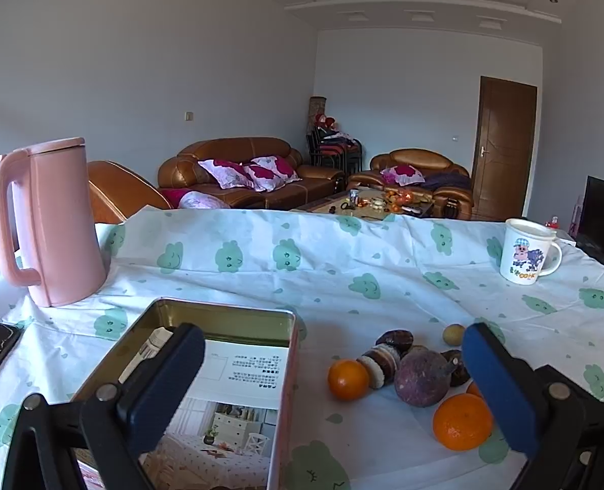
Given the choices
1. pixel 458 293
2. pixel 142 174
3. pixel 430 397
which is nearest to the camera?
pixel 430 397

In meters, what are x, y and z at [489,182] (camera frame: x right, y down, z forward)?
(2.629, -0.877, 3.743)

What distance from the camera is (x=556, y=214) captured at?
8.458ft

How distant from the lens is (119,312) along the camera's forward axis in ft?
1.072

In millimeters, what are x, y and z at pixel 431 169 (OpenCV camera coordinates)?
(1677, -987, 3694)

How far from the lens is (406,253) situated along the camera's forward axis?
510 mm

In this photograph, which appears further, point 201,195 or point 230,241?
point 201,195

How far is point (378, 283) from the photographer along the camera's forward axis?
44.0 centimetres

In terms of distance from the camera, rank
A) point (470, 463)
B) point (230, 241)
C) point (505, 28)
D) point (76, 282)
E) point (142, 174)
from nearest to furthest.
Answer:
point (470, 463)
point (76, 282)
point (230, 241)
point (142, 174)
point (505, 28)

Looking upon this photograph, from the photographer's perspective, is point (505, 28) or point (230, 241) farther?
point (505, 28)

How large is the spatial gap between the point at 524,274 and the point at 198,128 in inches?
122.35

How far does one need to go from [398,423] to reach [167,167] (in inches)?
109.81

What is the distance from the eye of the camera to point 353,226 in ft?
1.719

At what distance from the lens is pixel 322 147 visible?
13.833ft

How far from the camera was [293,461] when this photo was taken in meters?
0.181

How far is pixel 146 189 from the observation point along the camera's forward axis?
1.261 meters

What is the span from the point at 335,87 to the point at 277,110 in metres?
1.182

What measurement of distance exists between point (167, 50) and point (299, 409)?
3.077 m

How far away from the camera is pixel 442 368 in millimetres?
213

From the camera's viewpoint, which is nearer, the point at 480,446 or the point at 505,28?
the point at 480,446

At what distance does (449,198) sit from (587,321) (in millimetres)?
3209

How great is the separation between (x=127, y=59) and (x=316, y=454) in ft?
9.435

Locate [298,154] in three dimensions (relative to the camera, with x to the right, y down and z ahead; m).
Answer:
(-0.057, -1.213, 4.053)
